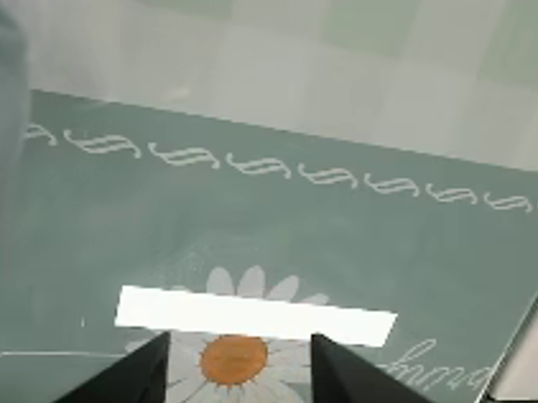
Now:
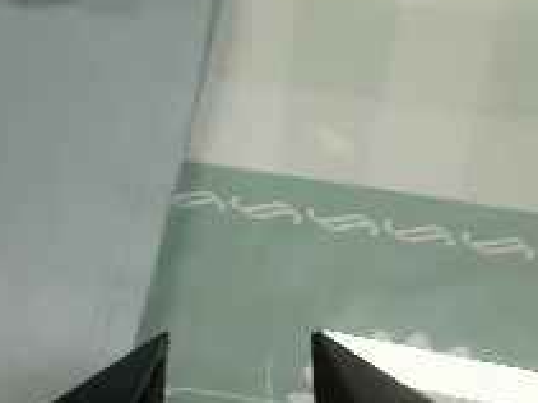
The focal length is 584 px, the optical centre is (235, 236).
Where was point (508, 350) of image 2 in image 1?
[335, 272]
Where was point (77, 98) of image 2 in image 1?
out of view
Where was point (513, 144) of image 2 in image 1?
[338, 79]
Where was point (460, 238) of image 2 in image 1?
[294, 171]
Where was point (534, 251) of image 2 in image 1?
[355, 179]
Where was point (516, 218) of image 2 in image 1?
[341, 149]
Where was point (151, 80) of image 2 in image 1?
out of view
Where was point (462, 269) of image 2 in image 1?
[297, 200]
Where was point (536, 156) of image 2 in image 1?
[357, 91]
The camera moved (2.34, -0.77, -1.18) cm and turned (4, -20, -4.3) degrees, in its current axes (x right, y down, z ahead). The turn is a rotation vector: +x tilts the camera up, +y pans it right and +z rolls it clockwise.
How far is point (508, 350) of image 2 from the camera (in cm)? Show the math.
In image 1: (335, 272)
Lens distortion: small
Without the rotation = (335, 272) rotated by (-4, 20, 4.3) degrees = (565, 338)
Parallax in x = 565 - 508 = 57 px
Pixels from centre = 565 - 235 = 330 px
Depth = (focal length * move right - pixels from centre * move ahead) / parallax = (584 * 2.34 - 330 * (-1.18)) / 57 = (1366.56 - (-389.4)) / 57 = 1755.96 / 57 = 30.8 cm
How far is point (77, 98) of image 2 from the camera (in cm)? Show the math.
In image 1: out of view, so can't triangulate
Depth by eye ~ 26.8 cm
